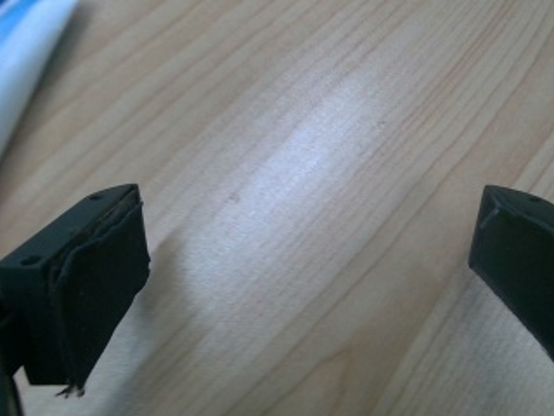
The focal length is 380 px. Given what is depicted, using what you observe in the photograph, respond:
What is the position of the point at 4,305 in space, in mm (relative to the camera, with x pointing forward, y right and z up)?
(62, -45, -16)

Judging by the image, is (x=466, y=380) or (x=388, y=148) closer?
(x=466, y=380)

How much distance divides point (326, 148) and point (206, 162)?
3.9cm

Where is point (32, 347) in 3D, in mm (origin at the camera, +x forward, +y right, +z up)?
(64, -41, -23)

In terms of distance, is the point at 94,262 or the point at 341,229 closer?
the point at 94,262

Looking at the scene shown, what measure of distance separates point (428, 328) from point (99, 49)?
14.4cm

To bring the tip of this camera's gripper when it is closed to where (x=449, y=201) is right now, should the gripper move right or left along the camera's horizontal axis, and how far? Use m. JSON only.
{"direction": "right", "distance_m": 0.042}

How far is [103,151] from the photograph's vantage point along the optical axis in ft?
0.400

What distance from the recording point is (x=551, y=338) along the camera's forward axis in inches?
2.80

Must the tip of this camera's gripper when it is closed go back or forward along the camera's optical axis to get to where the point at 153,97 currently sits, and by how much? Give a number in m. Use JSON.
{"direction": "forward", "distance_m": 0.018}

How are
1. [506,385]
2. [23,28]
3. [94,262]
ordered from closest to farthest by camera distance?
[94,262]
[506,385]
[23,28]

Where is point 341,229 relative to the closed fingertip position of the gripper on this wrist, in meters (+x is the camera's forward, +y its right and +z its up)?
(0.002, 0.007, -0.005)

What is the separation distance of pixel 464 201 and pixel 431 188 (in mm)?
11

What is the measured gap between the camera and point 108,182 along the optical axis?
118 mm

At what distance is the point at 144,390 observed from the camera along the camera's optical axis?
98 mm

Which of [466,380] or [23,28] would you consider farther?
[23,28]

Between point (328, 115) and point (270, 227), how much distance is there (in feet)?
0.146

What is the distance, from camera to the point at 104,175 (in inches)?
4.68

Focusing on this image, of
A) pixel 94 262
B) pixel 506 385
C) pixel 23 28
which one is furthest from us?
pixel 23 28

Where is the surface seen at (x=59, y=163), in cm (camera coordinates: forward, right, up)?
(12.0, -6.9, 1.4)

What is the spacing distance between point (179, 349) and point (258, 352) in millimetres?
21

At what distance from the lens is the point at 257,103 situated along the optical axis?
12.9cm

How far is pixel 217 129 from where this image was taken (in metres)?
0.125

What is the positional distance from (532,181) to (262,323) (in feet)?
0.322

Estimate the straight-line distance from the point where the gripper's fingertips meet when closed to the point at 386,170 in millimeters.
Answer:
29

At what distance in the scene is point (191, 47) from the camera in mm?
137

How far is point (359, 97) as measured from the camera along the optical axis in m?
0.130
